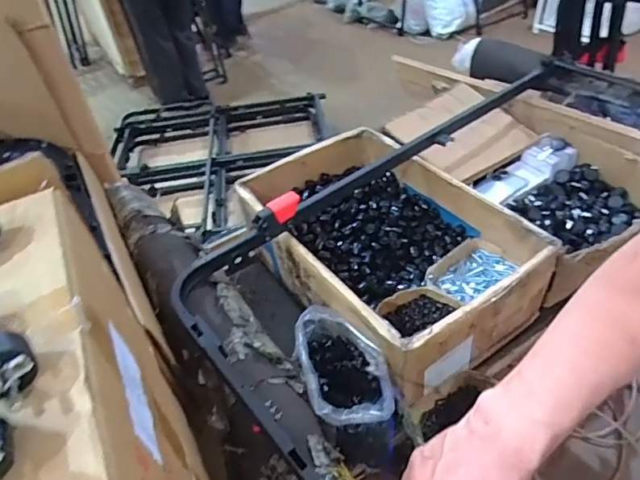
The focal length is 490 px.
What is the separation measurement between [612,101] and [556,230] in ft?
1.151

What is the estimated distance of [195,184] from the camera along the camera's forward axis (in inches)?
86.70

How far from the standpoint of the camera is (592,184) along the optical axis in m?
1.045

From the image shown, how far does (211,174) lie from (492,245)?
1.537m

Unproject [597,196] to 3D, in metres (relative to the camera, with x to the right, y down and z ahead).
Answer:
(0.573, -0.091, 1.022)

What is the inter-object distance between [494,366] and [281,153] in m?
1.630

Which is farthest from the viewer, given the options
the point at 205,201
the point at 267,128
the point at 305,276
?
the point at 267,128

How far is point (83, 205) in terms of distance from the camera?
805 mm

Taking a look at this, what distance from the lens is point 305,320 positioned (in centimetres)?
77.6

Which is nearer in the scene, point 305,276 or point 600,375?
point 600,375

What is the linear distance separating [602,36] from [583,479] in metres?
1.133

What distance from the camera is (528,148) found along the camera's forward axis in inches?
43.47

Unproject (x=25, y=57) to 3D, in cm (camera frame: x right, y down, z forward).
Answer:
(-50.9, -31.5, 85.5)

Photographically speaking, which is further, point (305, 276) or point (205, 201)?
point (205, 201)

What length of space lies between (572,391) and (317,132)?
2.144 meters

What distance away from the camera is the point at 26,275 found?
0.356 meters

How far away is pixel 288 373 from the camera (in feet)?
2.247

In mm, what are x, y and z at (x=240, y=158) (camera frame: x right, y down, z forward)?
(-358, -368, 2229)

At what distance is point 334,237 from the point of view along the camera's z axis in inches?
39.05

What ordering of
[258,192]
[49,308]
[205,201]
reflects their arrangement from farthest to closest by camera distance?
[205,201]
[258,192]
[49,308]

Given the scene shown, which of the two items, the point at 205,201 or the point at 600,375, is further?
the point at 205,201

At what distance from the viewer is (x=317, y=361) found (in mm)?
785

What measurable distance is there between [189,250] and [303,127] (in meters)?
1.925
